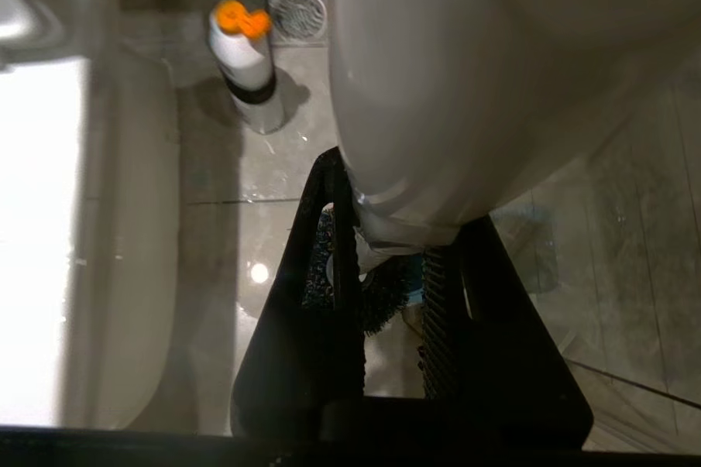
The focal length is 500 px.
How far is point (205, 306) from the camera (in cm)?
70.6
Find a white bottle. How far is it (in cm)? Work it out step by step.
Location: (239, 26)
Edge pixels: (222, 70), (272, 62)
Apparent span = √((272 - 222)² + (70 - 62)²) = 51 px
Physical span ≈ 5.6 cm
Distance = focal length × physical span / apparent span = 500 × 5.6 / 51 = 54.9 cm
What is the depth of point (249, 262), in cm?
71.7
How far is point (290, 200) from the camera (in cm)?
73.4
